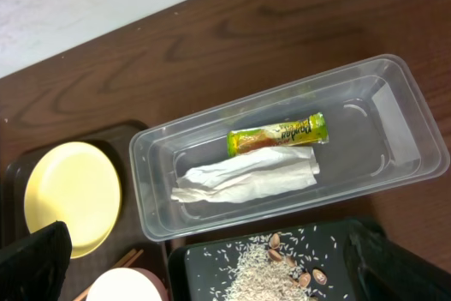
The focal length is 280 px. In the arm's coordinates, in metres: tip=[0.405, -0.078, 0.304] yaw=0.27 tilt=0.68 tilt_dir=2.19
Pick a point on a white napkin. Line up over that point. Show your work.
White napkin: pixel (273, 171)
Going straight down, the gripper lands at: (262, 214)
Gap right in the picture ≈ 0.016 m
Gap up in the picture ≈ 0.055 m
Picture right, in the arm's axes = (cos(yaw), sin(yaw)) = (cos(0.27), sin(0.27)) = (0.964, 0.267)
Picture up, in the arm's axes = (-sin(yaw), cos(yaw)) = (-0.267, 0.964)
Move = gap right · picture right + gap up · picture up = 0.016 · (0.964, 0.267) + 0.055 · (-0.267, 0.964) = (0.001, 0.057) m
Target = tip + move = (0.405, -0.078) + (0.001, 0.057) = (0.406, -0.021) m
Length of the move = √(0.001² + 0.057²) = 0.057 m
Lined up to begin with (within 0.02 m)? 0.057 ≥ 0.02, so no
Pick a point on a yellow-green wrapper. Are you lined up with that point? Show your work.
Yellow-green wrapper: pixel (305, 130)
Going straight down, the gripper lands at: (262, 214)
Gap right in the picture ≈ 0.060 m
Gap up in the picture ≈ 0.107 m
Picture right, in the arm's axes = (cos(yaw), sin(yaw)) = (cos(0.27), sin(0.27)) = (0.964, 0.267)
Picture up, in the arm's axes = (-sin(yaw), cos(yaw)) = (-0.267, 0.964)
Move = gap right · picture right + gap up · picture up = 0.060 · (0.964, 0.267) + 0.107 · (-0.267, 0.964) = (0.029, 0.119) m
Target = tip + move = (0.405, -0.078) + (0.029, 0.119) = (0.434, 0.041) m
Length of the move = √(0.029² + 0.119²) = 0.122 m
Lined up (within 0.02 m)? 0.122 ≥ 0.02, so no
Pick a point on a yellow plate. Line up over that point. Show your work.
Yellow plate: pixel (74, 188)
Going straight down, the gripper lands at: (262, 214)
Gap right in the picture ≈ -0.316 m
Gap up in the picture ≈ 0.037 m
Picture right, in the arm's axes = (cos(yaw), sin(yaw)) = (cos(0.27), sin(0.27)) = (0.964, 0.267)
Picture up, in the arm's axes = (-sin(yaw), cos(yaw)) = (-0.267, 0.964)
Move = gap right · picture right + gap up · picture up = -0.316 · (0.964, 0.267) + 0.037 · (-0.267, 0.964) = (-0.315, -0.049) m
Target = tip + move = (0.405, -0.078) + (-0.315, -0.049) = (0.090, -0.127) m
Length of the move = √((-0.315)² + (-0.049)²) = 0.319 m
Lined up to begin with (within 0.02 m)? 0.319 ≥ 0.02, so no
